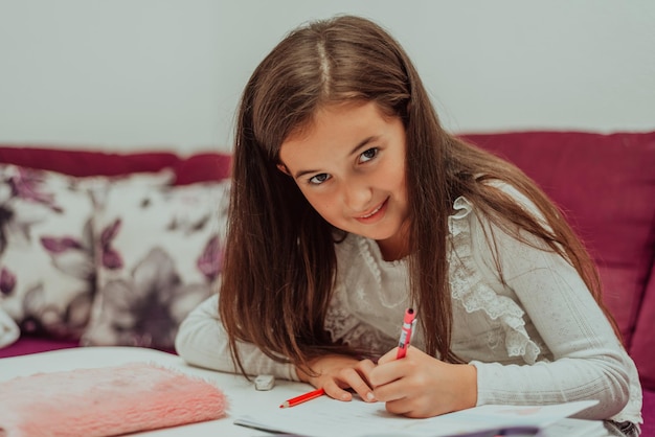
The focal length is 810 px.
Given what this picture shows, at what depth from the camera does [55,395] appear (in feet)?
3.31

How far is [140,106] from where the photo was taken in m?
2.38

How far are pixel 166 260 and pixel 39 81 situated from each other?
796mm

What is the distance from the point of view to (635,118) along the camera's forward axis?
157cm

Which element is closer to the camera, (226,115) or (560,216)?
(560,216)

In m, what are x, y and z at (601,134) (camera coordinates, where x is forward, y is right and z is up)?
(1.54, 0.52, 0.16)

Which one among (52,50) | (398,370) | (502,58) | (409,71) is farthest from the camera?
(52,50)

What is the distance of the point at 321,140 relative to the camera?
1031 millimetres

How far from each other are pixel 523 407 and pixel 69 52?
1802mm

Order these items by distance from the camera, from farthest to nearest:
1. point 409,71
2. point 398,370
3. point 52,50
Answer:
point 52,50 → point 409,71 → point 398,370

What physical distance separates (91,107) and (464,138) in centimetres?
117

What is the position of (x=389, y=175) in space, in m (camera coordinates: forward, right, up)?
(1.06, 0.08, 0.06)

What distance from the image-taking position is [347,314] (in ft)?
4.25

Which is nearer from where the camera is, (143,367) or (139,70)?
(143,367)

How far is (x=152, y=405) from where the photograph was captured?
102 cm

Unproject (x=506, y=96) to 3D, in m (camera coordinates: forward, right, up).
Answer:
(1.80, 0.40, 0.27)

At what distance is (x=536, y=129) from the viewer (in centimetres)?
171

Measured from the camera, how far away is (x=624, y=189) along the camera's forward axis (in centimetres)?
146

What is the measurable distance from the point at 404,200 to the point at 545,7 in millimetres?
791

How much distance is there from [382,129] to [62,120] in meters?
1.49

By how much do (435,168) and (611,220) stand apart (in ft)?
1.71

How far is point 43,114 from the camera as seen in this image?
2258 millimetres

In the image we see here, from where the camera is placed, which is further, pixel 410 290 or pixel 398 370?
pixel 410 290
